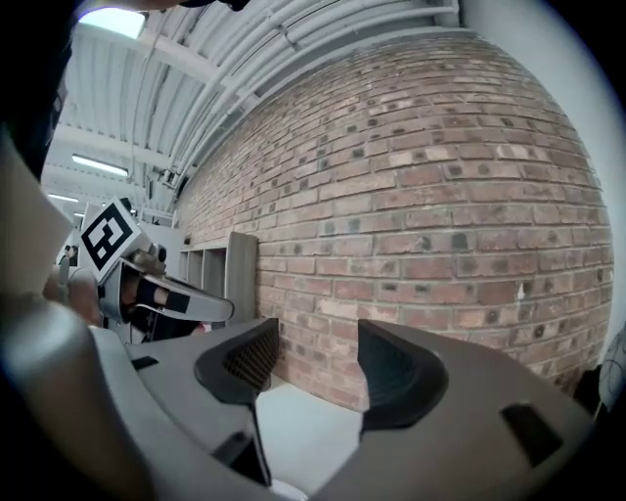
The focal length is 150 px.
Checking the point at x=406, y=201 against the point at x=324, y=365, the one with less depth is the point at x=406, y=201.
